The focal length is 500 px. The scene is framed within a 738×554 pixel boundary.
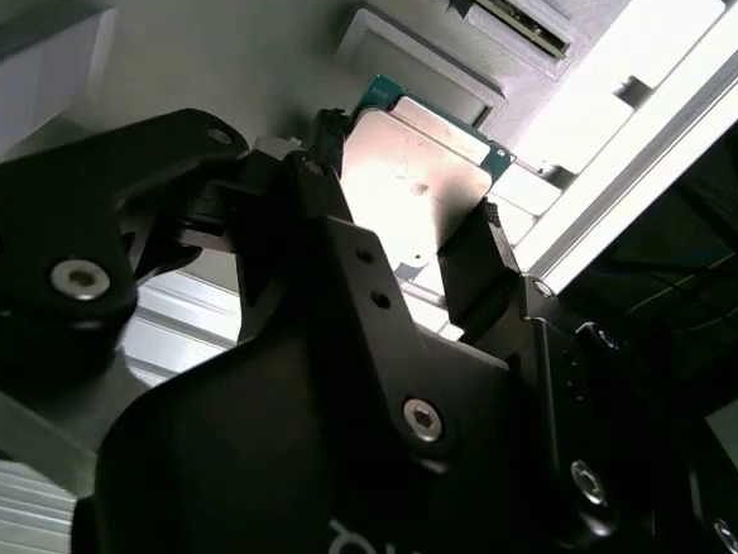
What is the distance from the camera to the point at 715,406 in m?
1.10

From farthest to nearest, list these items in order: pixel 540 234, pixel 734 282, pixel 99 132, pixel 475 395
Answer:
pixel 734 282 → pixel 540 234 → pixel 99 132 → pixel 475 395

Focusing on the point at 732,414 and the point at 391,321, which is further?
the point at 732,414

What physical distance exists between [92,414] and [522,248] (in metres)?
0.20

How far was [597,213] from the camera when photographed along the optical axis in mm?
217

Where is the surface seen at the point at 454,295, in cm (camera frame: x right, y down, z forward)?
(2.5, 0.5, 15.0)

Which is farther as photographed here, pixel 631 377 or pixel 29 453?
pixel 631 377

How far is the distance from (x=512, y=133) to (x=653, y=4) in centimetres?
6.0

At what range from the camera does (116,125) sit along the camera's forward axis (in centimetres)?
18.2

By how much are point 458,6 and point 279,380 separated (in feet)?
0.44

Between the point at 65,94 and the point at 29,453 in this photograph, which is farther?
the point at 65,94

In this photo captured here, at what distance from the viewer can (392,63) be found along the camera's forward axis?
0.529 feet

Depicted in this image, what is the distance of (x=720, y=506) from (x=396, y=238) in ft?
0.34

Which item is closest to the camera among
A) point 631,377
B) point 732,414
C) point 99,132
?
point 631,377

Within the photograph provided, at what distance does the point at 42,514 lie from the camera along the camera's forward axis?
385 mm

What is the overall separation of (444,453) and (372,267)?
0.04m

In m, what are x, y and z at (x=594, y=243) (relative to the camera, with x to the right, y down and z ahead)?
(0.101, -0.015, 0.225)

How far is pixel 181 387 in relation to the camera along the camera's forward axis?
6.4 cm

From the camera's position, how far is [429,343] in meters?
0.09

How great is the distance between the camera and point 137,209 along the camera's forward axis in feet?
0.28

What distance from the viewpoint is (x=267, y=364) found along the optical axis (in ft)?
0.24

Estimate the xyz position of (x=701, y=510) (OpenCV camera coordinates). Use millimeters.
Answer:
(57, 40, 86)

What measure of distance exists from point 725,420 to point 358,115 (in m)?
1.28
